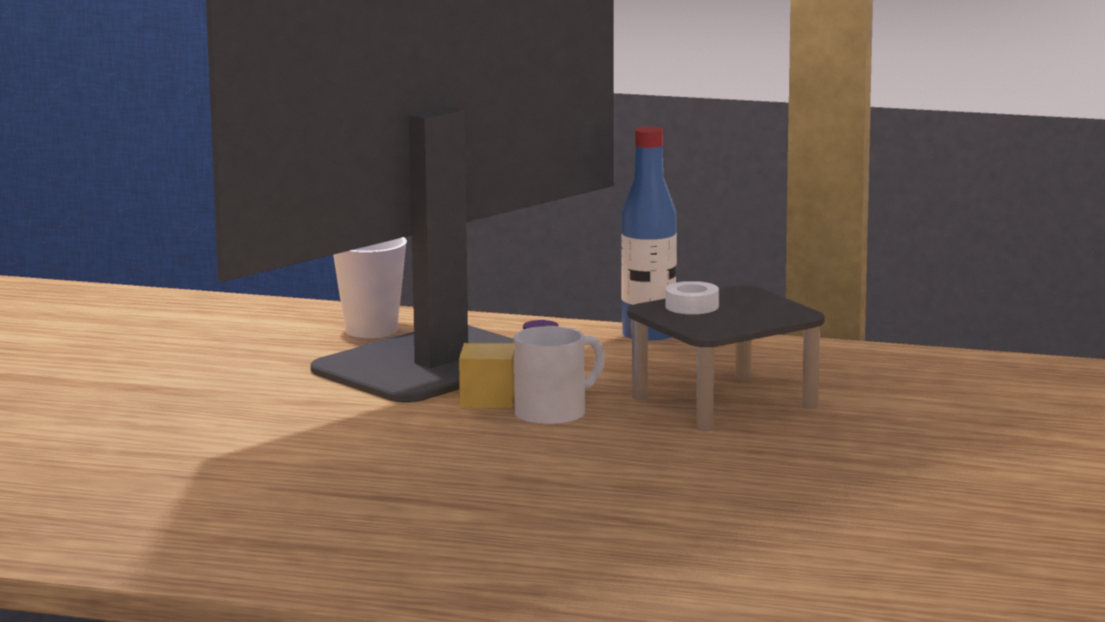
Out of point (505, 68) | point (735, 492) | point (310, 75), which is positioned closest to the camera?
point (735, 492)

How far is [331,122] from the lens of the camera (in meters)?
2.878

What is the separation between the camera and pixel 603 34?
10.253ft

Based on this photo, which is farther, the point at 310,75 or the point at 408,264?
the point at 408,264

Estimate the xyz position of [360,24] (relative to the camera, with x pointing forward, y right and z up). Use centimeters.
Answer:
(287.9, -19.5, 29.0)

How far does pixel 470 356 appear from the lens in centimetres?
290.1

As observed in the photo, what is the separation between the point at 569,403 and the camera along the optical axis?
112.62 inches

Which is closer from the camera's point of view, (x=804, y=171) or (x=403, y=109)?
(x=403, y=109)

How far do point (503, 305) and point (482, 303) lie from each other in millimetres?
46

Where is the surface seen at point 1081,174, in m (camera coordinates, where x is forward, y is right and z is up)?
(6.793, 1.264, 0.327)

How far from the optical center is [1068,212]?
644.2 cm

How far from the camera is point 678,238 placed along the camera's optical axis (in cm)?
626.2

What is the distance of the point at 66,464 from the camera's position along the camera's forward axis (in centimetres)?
275.6

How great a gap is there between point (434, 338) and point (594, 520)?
0.466 metres

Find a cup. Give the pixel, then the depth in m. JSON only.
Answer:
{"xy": [371, 288], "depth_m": 3.123}

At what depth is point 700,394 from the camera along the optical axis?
2.824m

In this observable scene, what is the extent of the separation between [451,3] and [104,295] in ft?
2.058

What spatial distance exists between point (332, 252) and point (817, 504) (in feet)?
1.965
